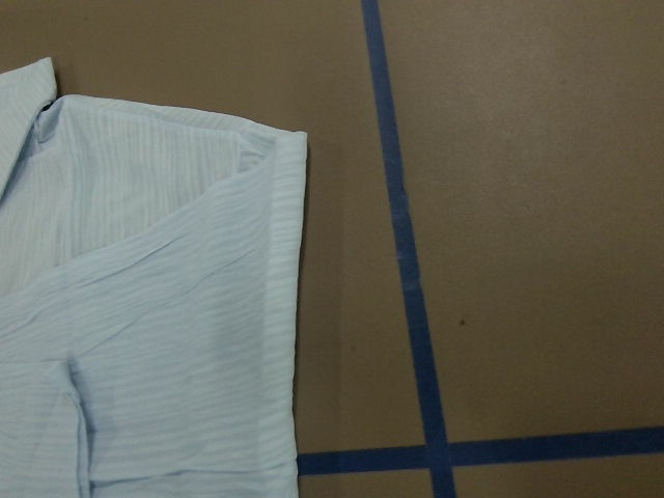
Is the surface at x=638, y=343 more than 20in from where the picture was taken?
no

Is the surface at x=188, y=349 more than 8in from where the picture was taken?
yes

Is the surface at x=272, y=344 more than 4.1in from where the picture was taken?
yes

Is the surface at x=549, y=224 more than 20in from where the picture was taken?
no

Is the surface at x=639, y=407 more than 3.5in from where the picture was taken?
yes

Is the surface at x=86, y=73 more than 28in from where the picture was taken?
no

